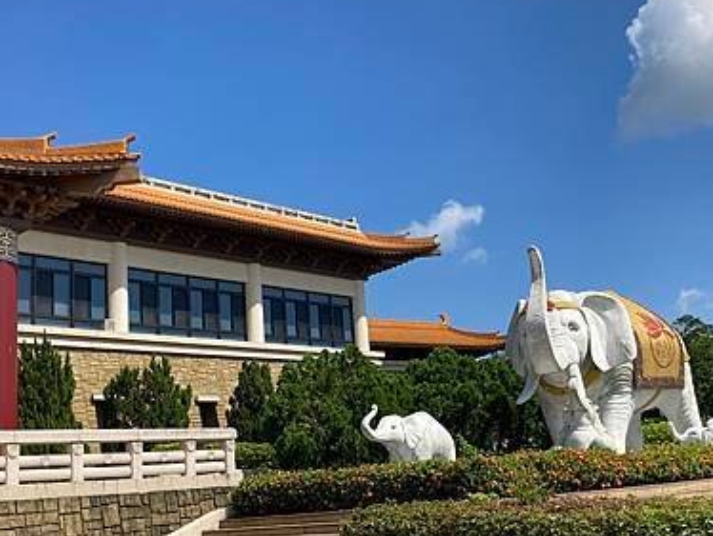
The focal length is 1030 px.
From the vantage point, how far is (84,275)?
2262 centimetres

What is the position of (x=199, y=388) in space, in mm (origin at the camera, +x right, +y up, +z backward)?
(-3616, -2769, -23691)

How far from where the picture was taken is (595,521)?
21.2ft

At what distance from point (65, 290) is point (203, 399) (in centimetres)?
396

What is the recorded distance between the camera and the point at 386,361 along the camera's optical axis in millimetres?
32292

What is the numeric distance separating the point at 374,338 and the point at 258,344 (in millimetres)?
7099

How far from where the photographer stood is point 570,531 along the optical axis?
6540mm

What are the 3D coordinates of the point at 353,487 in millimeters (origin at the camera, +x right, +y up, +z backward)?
(-36, -2893, -13491)

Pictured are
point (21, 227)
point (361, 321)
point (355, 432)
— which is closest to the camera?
point (21, 227)

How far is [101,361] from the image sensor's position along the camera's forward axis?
22068 millimetres

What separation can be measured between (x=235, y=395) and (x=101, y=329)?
11.5 feet

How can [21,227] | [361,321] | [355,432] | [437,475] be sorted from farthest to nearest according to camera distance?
[361,321] → [355,432] → [21,227] → [437,475]

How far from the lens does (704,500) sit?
6571 mm

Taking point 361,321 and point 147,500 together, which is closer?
point 147,500

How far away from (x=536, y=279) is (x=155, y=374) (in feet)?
31.6

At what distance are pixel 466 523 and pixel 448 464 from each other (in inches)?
216

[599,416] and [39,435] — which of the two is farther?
[599,416]

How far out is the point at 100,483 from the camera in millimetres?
13788

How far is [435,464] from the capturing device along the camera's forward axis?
12989 millimetres

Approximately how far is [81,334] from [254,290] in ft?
16.8

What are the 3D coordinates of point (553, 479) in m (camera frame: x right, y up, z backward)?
(2.53, -2.71, -13.03)

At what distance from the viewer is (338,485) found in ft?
45.0
